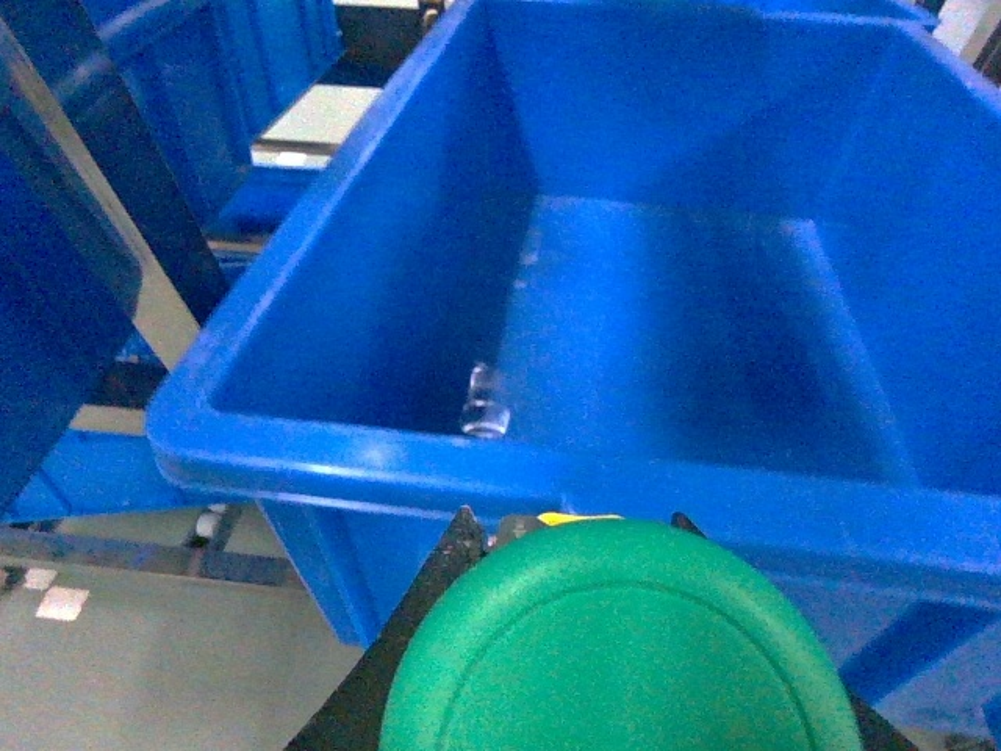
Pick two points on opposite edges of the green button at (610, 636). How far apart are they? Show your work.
Actual size ~ 4.0 cm
Edges: (415, 636), (814, 636)
Size in the image = 814 - 415 = 399 px
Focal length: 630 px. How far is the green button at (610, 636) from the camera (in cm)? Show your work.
Distance from the camera = focal length * actual size / size in the image = 630 * 4.0 / 399 = 6.3 cm
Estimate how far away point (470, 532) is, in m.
0.093
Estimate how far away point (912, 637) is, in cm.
19.9
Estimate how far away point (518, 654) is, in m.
0.061
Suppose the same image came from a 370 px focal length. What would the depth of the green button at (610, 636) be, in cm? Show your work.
Distance from the camera = focal length * actual size / size in the image = 370 * 4.0 / 399 = 3.7 cm
